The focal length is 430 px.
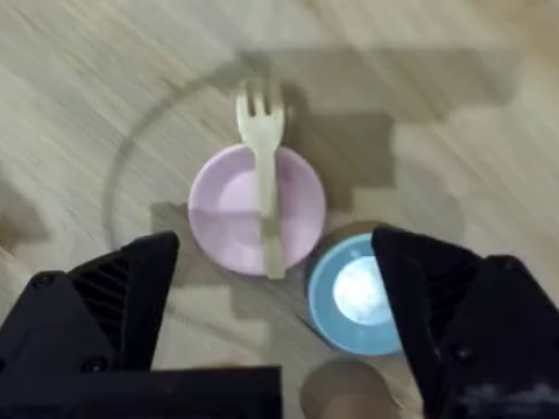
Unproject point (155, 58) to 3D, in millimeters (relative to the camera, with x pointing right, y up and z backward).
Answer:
(-69, 84, -234)

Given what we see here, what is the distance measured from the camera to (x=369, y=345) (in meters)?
0.268

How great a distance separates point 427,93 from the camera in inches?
9.41

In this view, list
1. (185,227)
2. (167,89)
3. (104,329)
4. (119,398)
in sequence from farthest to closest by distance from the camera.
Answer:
(185,227) > (167,89) > (104,329) > (119,398)

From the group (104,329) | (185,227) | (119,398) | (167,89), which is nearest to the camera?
(119,398)

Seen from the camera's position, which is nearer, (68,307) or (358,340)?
(68,307)

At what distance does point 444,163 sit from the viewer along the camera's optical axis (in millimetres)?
249

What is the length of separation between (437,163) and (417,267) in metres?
0.109

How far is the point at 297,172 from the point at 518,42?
13.9 centimetres

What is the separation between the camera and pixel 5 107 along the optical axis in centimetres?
24.0

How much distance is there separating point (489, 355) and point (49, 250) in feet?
0.812

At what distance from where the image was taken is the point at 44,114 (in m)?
0.241

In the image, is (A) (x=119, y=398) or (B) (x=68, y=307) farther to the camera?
(B) (x=68, y=307)

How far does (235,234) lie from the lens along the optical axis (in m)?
0.255

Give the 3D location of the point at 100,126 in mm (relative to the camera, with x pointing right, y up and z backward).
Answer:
(-103, 48, -243)

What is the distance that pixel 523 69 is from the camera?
0.236 meters

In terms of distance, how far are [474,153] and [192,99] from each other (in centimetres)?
16.5

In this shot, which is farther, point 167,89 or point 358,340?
point 358,340

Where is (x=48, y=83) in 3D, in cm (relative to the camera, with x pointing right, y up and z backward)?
(-13.1, 7.2, -23.7)

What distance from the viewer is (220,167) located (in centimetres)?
23.9

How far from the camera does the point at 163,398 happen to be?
0.113 m

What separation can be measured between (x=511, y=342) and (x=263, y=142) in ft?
0.494

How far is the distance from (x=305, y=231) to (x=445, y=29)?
0.134 meters
